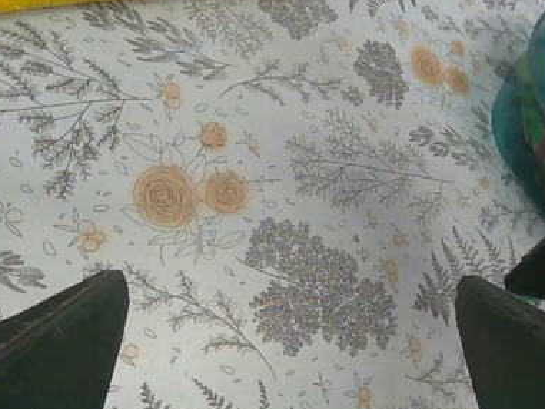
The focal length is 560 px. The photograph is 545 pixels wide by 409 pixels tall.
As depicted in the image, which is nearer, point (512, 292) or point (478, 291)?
point (478, 291)

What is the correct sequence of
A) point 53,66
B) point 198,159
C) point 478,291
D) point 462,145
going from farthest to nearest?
point 462,145
point 198,159
point 53,66
point 478,291

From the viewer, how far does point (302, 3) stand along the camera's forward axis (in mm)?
448

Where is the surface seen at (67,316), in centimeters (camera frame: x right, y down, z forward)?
(-4.1, 2.3, 11.3)

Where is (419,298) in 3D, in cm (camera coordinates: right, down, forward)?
(11.4, 7.2, 42.6)

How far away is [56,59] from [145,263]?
13.0 cm

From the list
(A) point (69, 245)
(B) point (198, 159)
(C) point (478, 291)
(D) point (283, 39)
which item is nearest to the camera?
(C) point (478, 291)

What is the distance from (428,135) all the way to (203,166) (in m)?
0.22

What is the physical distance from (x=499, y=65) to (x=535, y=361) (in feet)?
1.76

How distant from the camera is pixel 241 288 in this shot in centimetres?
35.2

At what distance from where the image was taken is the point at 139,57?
14.19 inches

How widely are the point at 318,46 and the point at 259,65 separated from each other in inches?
2.44

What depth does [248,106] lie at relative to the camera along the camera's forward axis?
0.39m

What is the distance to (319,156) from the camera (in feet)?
1.36

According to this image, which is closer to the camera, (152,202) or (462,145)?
(152,202)

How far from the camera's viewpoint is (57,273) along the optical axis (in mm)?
300

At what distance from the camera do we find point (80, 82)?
13.23 inches

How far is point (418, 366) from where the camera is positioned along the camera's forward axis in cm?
40.8

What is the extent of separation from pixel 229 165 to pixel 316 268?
9.2 centimetres

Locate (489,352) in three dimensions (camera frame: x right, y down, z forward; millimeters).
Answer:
(48, 32, 120)

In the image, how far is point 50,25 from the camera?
1.102 ft

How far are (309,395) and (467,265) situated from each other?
0.19 meters

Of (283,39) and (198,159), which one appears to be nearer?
(198,159)
